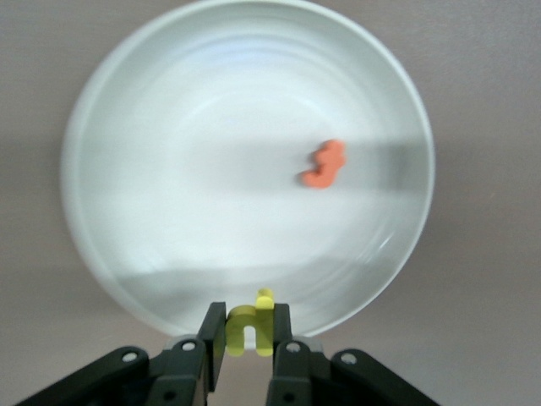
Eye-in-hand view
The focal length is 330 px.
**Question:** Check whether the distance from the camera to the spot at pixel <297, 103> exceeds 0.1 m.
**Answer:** Yes.

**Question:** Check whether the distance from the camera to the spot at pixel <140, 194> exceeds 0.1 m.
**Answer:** Yes.

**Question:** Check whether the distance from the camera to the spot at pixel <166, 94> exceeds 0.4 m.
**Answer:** No.

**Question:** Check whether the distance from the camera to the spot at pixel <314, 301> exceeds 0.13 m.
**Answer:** Yes.

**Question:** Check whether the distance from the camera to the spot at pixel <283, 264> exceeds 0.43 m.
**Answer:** No.

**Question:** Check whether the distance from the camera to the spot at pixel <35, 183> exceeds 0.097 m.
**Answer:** Yes.

